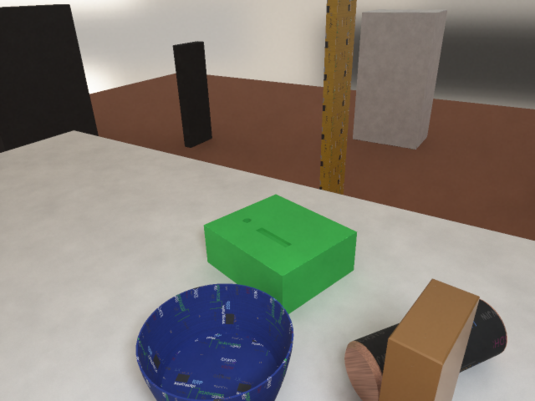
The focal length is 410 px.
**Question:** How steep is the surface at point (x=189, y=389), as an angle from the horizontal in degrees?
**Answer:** Around 0 deg.

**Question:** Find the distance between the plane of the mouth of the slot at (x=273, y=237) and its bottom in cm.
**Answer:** Around 0.4 cm.

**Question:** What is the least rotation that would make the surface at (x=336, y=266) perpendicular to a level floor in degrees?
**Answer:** Around 0 deg.

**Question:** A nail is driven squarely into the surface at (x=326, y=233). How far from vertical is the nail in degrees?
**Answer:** Around 0 deg.

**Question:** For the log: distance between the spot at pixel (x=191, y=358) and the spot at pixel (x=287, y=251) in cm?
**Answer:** Around 14.1 cm.

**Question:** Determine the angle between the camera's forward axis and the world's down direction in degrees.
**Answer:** Around 63 deg.

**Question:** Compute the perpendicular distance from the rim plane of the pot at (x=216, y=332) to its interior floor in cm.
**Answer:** Around 5.2 cm.

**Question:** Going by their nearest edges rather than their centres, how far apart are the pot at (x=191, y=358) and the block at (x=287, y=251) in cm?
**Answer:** Around 3.4 cm.

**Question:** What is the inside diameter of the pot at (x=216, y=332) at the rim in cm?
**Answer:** Around 12.1 cm.

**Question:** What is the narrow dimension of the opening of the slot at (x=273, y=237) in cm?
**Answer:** Around 1.0 cm.

